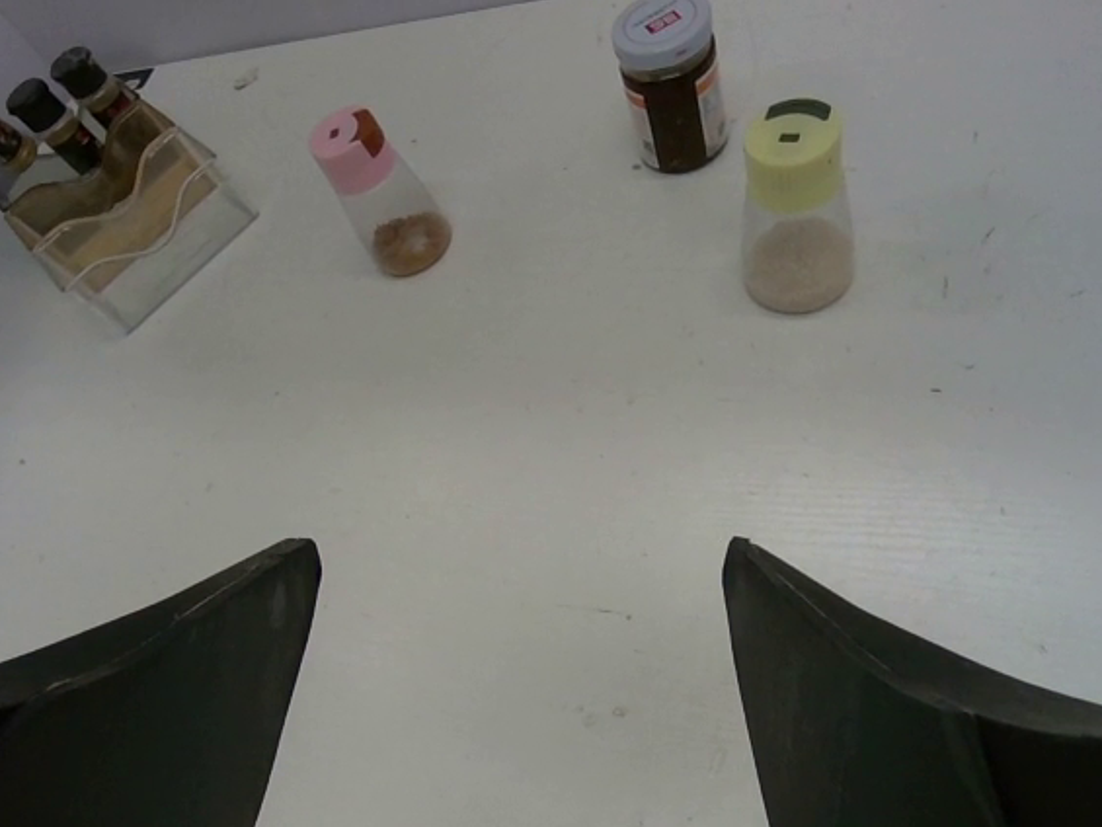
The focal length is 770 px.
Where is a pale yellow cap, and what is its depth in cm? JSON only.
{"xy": [794, 168], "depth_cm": 36.3}
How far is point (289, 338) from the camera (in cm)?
57.4
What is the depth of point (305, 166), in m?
0.668
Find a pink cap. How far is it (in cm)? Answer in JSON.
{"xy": [350, 157], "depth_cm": 48.0}
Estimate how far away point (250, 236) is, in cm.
64.6
